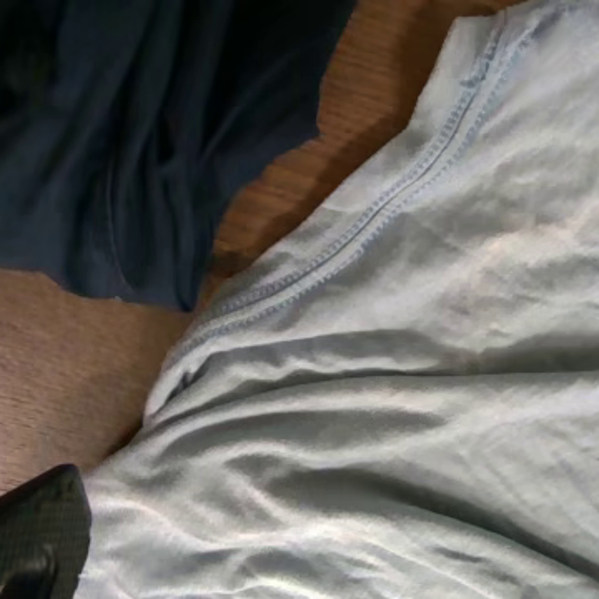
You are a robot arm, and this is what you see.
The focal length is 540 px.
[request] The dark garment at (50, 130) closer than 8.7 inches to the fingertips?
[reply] yep
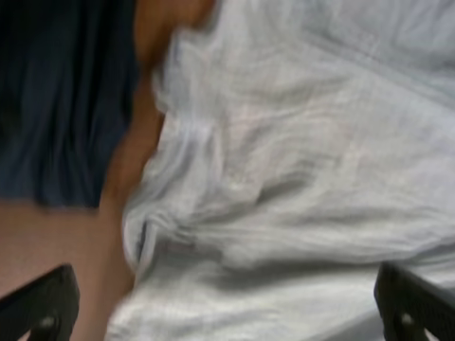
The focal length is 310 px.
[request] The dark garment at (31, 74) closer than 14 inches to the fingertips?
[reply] yep
